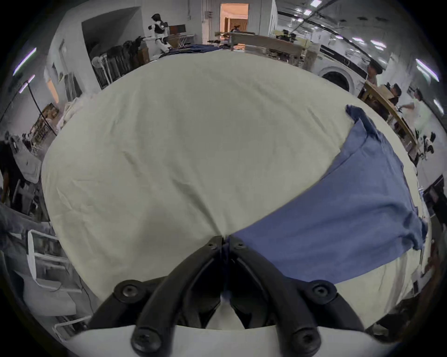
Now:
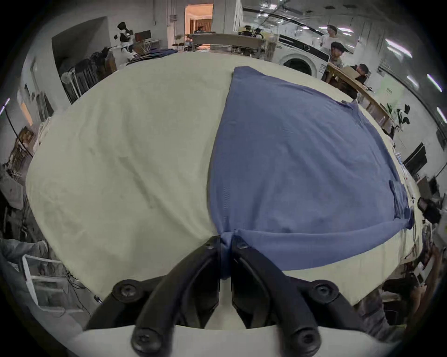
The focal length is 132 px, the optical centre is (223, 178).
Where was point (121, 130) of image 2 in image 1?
[173, 140]
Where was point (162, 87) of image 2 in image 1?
[217, 89]
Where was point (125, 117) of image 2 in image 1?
[175, 120]
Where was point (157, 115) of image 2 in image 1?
[221, 129]
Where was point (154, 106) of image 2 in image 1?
[214, 114]
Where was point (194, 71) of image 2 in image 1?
[248, 75]
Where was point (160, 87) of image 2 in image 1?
[214, 88]
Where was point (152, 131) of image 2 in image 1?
[219, 151]
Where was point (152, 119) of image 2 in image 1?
[216, 133]
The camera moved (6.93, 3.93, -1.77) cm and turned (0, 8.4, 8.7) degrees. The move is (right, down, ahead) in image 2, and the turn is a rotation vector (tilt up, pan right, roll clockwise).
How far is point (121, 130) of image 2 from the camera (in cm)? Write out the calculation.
Same point in image 1: (173, 140)
Lens distortion: too large to triangulate
Depth: about 15.9 cm
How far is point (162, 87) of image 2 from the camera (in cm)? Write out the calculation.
Same point in image 1: (217, 89)
Lens distortion: too large to triangulate
Depth: about 23.6 cm
